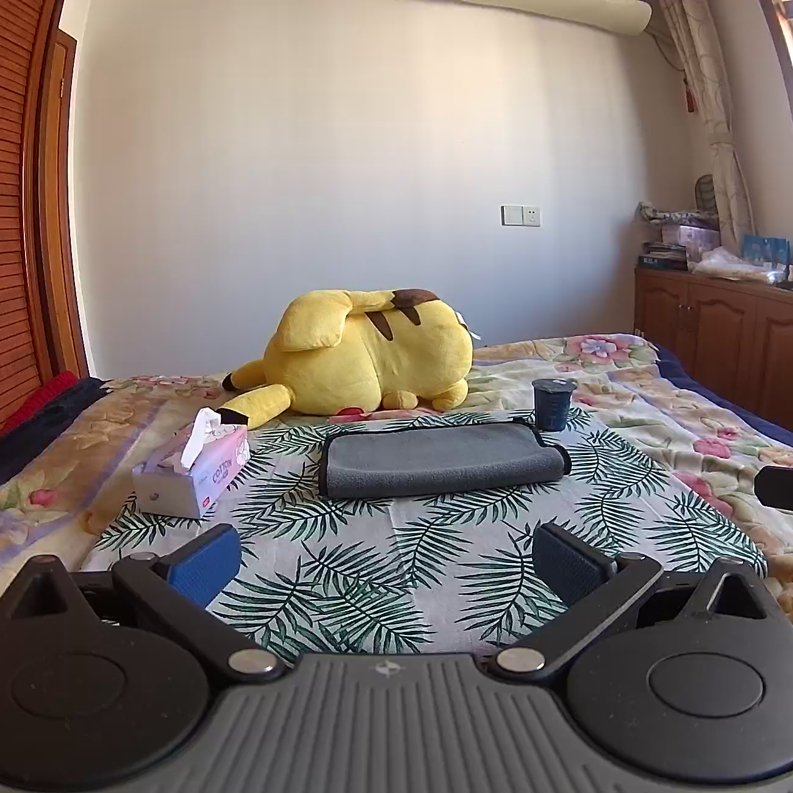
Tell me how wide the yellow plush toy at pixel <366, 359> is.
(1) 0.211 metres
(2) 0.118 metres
1
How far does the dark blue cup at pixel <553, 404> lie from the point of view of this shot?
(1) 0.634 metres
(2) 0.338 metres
1
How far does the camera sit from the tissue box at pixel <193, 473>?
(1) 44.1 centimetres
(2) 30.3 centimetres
1
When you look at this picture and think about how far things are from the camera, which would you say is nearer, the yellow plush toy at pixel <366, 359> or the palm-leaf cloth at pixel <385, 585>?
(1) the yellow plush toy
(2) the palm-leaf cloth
2
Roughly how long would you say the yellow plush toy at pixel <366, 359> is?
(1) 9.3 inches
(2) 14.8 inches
2
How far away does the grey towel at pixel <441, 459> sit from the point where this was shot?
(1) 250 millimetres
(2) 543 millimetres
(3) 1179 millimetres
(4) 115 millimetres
2
